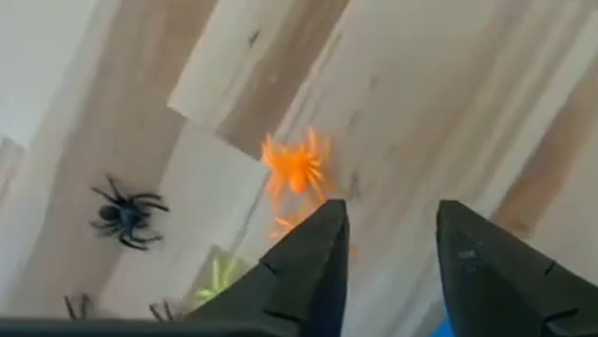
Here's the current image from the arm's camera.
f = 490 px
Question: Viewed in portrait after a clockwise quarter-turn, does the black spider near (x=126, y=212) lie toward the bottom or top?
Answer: top

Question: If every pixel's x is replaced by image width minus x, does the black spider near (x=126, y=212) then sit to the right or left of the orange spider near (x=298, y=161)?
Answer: right

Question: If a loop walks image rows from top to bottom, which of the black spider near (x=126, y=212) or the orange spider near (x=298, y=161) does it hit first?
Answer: the orange spider

